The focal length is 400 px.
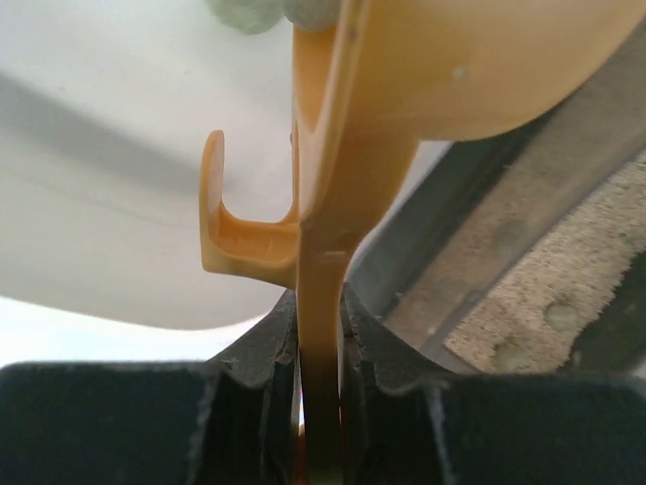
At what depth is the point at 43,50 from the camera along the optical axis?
0.516 feet

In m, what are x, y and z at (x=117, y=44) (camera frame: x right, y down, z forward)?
(-0.087, -0.082, 0.163)

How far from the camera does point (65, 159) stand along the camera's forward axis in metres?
0.176

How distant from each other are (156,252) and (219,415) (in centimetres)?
15.8

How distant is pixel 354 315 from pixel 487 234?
100 millimetres

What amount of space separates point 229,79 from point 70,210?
0.301ft

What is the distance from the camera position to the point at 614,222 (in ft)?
1.022

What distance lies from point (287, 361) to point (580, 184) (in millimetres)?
151

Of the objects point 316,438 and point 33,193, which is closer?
point 316,438

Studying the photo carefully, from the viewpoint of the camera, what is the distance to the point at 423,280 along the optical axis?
0.633 ft

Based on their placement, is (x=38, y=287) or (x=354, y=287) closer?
(x=38, y=287)

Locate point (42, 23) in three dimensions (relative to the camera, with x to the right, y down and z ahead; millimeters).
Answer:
(-111, -86, 153)

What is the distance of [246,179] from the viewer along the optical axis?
0.666 ft

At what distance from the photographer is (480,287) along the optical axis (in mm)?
180

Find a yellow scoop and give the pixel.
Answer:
[444,71]

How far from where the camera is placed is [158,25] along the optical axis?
0.539ft

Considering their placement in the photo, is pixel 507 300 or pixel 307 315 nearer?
pixel 307 315

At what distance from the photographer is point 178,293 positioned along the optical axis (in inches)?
6.45
